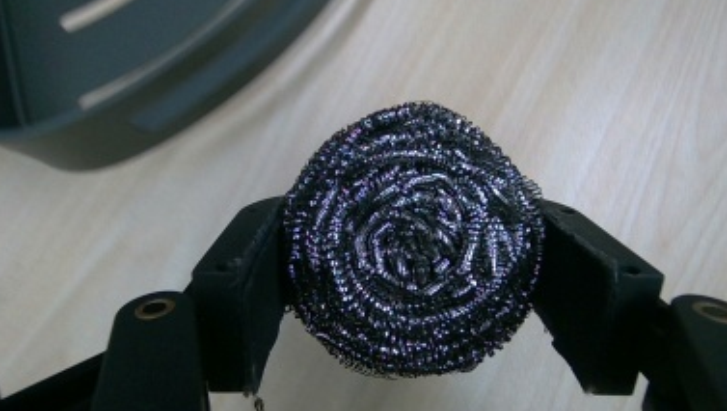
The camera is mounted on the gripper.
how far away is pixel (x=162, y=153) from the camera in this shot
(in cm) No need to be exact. Close to 17 cm.
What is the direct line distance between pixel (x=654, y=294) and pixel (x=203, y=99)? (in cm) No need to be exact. Estimated: 16 cm.
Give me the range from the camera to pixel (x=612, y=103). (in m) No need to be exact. It's about 0.17 m away.
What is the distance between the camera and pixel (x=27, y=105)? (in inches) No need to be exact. It's about 7 in away.
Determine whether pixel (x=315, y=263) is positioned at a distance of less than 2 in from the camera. no
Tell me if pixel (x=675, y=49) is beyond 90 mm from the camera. yes
